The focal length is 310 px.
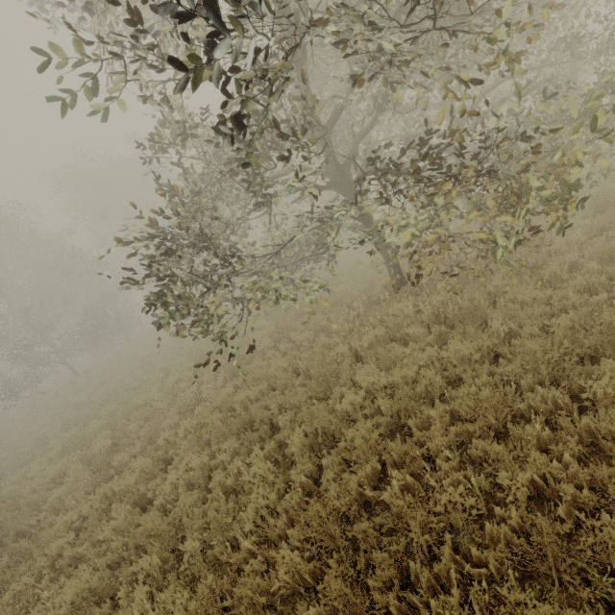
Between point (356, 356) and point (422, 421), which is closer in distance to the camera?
point (422, 421)

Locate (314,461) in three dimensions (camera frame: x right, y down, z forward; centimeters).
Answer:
(12, 266, 530)

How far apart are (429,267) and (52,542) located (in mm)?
12145

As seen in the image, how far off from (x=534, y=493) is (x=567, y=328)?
312 cm

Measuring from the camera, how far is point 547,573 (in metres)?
2.85

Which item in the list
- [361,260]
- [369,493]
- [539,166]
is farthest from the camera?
[361,260]

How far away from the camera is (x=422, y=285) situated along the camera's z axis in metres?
8.38

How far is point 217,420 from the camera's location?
7348 mm

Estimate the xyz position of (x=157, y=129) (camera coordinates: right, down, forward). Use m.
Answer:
(-3.34, -3.96, 6.83)

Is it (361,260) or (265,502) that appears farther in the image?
(361,260)

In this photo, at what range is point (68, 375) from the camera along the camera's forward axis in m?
33.6

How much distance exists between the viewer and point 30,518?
7.65m

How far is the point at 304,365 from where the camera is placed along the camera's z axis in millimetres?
8586

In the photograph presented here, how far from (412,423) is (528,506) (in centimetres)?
173

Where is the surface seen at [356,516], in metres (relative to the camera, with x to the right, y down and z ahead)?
(0.67, 2.88, 4.24)

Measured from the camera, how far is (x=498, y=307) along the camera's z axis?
22.9 feet

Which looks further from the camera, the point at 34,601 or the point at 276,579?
the point at 34,601

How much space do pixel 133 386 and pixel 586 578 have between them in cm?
1754

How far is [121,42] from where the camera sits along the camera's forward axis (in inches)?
110

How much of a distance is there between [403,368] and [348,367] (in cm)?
139

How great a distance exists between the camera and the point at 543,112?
8.00 meters

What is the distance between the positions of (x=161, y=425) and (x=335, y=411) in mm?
5887

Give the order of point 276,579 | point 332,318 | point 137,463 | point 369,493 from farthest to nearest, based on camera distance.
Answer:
point 332,318
point 137,463
point 369,493
point 276,579
